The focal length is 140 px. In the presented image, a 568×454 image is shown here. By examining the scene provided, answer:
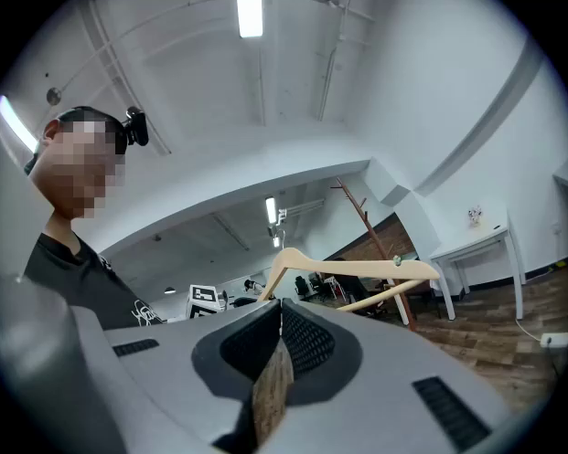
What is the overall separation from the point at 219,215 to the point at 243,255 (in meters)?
2.435

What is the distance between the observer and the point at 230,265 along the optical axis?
4.920 meters

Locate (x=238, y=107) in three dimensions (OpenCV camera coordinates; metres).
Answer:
(-0.628, -1.658, 1.520)

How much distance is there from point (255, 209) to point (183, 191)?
230.2 centimetres

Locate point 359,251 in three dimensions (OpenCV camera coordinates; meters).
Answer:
(1.743, 0.569, 2.964)

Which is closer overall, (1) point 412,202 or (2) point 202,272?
(1) point 412,202

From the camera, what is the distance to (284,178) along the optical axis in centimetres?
141.6

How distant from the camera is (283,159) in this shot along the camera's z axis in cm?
149.0

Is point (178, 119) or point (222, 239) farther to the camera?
point (222, 239)

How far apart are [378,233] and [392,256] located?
1.582 ft

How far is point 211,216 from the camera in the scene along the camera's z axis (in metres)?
3.016

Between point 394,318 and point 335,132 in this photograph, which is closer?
point 394,318

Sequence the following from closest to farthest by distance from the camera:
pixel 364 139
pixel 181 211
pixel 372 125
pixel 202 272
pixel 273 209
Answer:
pixel 181 211 < pixel 372 125 < pixel 364 139 < pixel 273 209 < pixel 202 272

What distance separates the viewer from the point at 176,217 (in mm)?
1263

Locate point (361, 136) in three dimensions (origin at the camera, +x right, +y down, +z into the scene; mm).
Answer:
(1150, -1349, 1694)

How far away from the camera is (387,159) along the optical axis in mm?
1478

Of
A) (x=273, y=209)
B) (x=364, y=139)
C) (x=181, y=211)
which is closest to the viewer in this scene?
(x=181, y=211)

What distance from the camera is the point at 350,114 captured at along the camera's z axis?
5.491 feet

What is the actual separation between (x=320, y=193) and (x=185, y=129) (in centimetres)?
320.8

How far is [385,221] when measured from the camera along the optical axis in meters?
1.983

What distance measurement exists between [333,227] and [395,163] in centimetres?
234.6

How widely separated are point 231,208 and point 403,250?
3.534 metres

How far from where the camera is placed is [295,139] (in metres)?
1.645
